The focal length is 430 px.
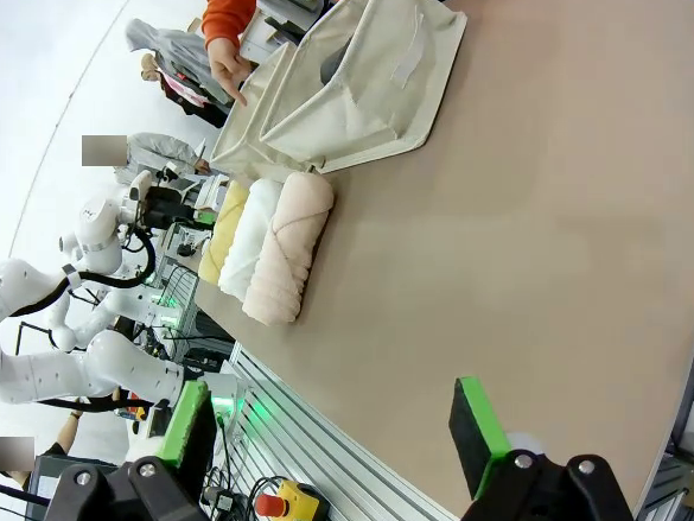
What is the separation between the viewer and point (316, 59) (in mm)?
673

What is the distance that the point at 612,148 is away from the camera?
0.883ft

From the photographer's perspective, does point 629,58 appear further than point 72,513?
Yes

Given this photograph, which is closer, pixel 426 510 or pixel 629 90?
pixel 629 90

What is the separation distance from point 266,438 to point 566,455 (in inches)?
29.11

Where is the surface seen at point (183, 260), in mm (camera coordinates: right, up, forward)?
(-1047, 6, 2624)

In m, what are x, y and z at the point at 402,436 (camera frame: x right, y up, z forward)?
(0.048, -0.151, 0.348)

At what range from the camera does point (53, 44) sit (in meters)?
4.217

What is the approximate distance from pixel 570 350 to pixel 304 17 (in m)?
2.338

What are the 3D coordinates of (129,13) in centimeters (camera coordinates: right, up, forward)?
(-302.1, 350.4, 482.0)

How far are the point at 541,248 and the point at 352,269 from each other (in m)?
0.251

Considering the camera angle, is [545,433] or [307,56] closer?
[545,433]

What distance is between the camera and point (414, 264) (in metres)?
0.419

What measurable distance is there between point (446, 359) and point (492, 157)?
187mm

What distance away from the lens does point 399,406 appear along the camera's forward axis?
36.6 centimetres

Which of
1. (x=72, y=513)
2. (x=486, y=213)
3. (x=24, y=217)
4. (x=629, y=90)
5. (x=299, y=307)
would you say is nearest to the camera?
(x=72, y=513)

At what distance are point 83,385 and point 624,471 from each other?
1.007 m

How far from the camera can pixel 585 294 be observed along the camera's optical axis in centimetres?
25.7

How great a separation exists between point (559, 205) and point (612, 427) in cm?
16.6

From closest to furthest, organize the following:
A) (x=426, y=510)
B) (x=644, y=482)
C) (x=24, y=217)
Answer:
(x=644, y=482) → (x=426, y=510) → (x=24, y=217)

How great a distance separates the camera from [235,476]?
89.9 cm

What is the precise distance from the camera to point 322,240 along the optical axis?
604 millimetres

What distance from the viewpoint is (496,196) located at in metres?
0.357
